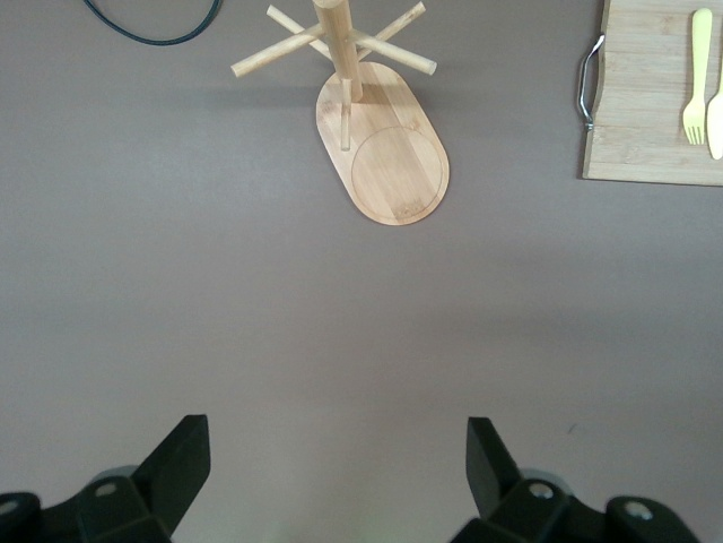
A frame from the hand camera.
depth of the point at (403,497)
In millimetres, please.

Looking through the camera, the point at (403,497) is about 665 mm away.

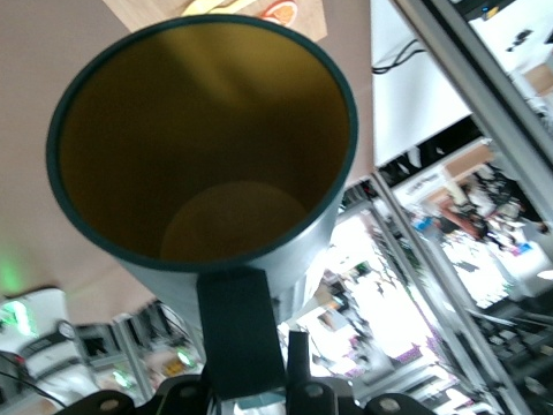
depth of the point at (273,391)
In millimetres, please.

Looking through the camera, the point at (273,391) is about 114 mm away.

